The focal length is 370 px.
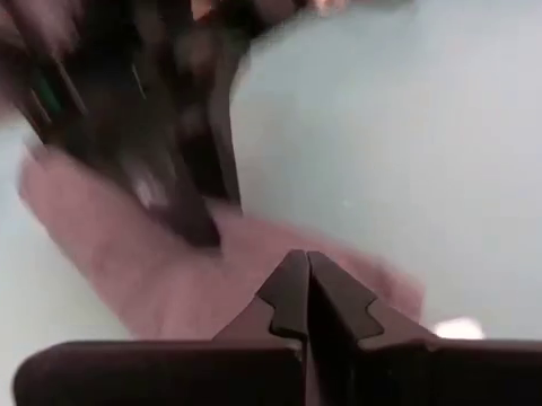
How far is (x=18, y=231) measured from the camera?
294 millimetres

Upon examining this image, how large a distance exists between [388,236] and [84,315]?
19.0 centimetres

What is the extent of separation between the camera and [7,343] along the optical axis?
0.748 feet

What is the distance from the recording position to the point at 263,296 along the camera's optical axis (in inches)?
2.94

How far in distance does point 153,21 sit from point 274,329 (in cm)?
12.2

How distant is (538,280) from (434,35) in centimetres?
21.7

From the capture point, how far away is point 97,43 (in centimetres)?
13.6

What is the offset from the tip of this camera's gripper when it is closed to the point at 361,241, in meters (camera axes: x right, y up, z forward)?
(0.041, -0.002, 0.093)

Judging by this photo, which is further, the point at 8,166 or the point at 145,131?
the point at 8,166

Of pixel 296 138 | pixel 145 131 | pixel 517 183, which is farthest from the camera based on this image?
pixel 296 138

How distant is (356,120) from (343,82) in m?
0.047

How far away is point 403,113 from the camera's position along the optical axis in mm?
253

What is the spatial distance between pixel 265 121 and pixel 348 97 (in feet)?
0.216

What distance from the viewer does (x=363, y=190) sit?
223mm

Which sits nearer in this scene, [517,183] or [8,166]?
[517,183]

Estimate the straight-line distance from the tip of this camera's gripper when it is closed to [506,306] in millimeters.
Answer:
112

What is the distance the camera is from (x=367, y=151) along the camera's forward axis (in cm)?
24.1

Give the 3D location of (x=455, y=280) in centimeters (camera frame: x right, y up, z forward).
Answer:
(8.8, -3.7, 17.5)

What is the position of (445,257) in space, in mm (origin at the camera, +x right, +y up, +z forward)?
(87, -27, 183)

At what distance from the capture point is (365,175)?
230mm

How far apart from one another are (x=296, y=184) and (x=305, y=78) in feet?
0.382

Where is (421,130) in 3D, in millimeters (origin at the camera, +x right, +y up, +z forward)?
(98, 47, 239)

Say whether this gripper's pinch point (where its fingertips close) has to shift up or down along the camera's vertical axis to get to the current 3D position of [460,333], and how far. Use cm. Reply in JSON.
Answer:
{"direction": "down", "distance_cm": 3.8}

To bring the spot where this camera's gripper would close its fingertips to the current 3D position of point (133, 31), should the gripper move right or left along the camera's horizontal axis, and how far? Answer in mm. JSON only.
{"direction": "left", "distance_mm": 60}

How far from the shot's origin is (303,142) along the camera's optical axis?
264mm

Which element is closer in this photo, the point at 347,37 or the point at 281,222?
the point at 281,222

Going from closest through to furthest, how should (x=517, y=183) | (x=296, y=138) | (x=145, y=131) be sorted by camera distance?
(x=145, y=131) < (x=517, y=183) < (x=296, y=138)
